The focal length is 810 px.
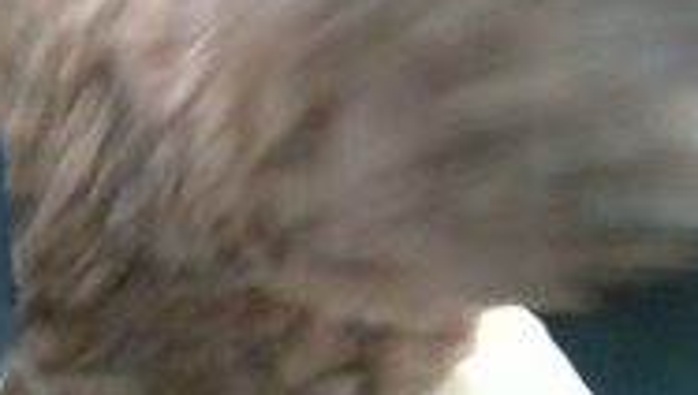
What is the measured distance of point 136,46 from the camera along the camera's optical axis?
9.0 cm

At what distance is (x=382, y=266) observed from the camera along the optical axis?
0.280 feet

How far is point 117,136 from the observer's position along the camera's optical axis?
0.09 m

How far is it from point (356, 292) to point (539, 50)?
0.103 ft

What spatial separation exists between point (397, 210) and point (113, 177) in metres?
0.03

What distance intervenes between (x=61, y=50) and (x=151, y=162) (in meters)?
0.02

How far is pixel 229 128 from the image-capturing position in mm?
86

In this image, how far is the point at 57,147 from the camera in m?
0.09

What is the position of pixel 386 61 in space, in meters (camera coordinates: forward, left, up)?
(0.079, -0.003, 0.013)

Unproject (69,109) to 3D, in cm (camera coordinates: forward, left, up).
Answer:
(9.3, 3.3, 1.0)

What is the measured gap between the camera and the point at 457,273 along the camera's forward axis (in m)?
0.08

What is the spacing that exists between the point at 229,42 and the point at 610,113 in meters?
0.04

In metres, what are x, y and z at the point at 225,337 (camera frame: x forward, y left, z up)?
(0.096, 0.015, -0.016)

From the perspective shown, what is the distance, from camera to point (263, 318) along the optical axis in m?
0.10

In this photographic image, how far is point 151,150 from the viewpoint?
0.09 metres

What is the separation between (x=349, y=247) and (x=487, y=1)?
2.8cm

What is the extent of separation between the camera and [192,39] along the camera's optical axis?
0.09 metres
